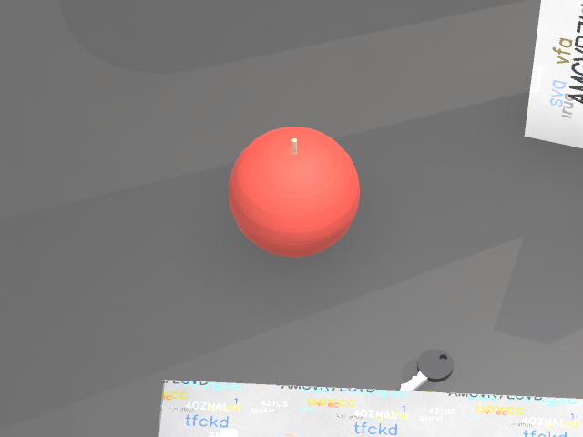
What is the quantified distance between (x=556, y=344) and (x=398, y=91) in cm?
18.9

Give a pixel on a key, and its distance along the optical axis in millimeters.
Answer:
[431, 369], 1224 millimeters

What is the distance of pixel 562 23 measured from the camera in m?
1.248

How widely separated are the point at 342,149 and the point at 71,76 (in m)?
0.186

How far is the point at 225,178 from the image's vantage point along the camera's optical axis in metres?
1.306

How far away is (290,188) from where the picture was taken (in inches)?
48.27

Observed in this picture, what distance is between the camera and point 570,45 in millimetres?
1260

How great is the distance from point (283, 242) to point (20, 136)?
0.584 ft

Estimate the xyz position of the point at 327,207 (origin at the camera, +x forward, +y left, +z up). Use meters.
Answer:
(1.231, -0.018, 0.006)

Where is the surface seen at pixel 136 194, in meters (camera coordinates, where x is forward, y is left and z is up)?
(1.299, 0.084, 0.013)

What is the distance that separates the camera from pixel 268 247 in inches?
49.09

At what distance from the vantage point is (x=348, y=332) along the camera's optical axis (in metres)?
1.242

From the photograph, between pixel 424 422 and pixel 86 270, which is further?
pixel 86 270

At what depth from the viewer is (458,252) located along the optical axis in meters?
1.275

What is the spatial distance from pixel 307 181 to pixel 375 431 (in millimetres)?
161

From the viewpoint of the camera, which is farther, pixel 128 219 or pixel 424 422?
pixel 128 219

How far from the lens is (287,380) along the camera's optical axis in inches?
48.17
